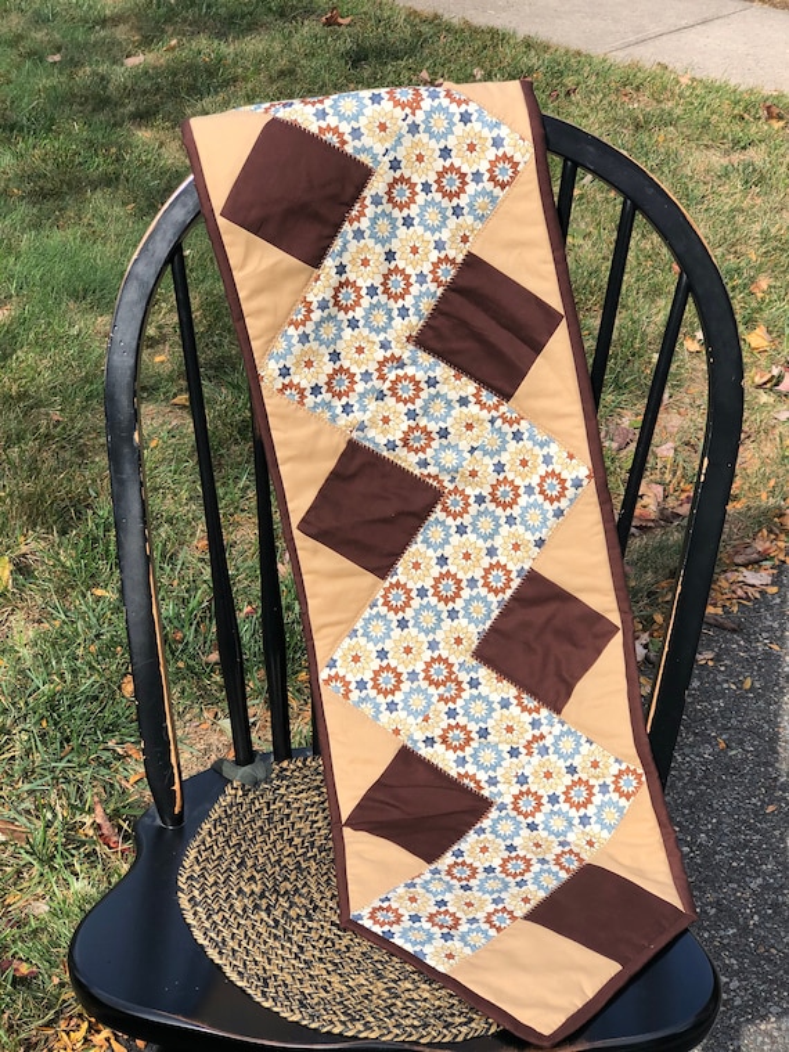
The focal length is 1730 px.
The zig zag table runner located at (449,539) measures 0.25 metres across.
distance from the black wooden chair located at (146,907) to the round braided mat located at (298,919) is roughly 0.11 metres
